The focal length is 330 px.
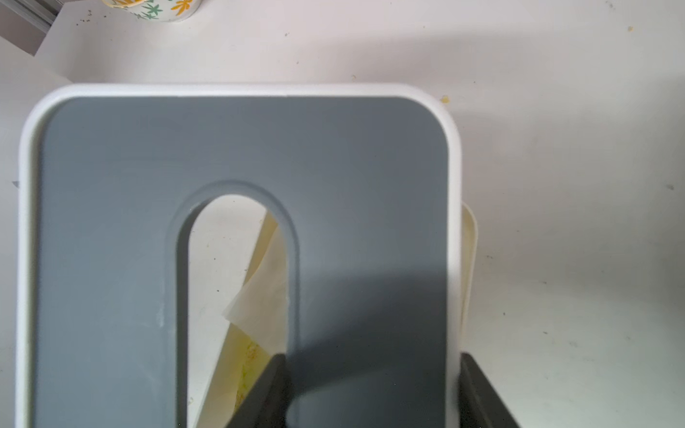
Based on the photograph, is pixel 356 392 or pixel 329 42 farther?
pixel 329 42

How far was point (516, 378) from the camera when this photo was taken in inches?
7.48

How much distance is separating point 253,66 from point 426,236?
1.013ft

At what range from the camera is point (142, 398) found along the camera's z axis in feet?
0.32

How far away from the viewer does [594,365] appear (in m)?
0.18

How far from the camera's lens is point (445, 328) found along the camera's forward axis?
0.09 metres

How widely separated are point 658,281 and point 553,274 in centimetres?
5.6

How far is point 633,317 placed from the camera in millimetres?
178

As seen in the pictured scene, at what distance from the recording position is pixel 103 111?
9.3cm

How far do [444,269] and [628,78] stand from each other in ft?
0.80

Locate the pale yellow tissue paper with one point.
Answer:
(255,294)

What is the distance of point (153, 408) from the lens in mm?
97

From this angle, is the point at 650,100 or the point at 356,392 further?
the point at 650,100

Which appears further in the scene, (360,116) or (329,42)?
(329,42)

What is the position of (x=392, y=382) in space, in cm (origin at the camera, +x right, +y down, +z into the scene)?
(1.3, 4.0, 8.6)

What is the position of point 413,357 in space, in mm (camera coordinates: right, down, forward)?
(19, 34, 86)

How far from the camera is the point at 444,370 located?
85 mm

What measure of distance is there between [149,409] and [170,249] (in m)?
0.04
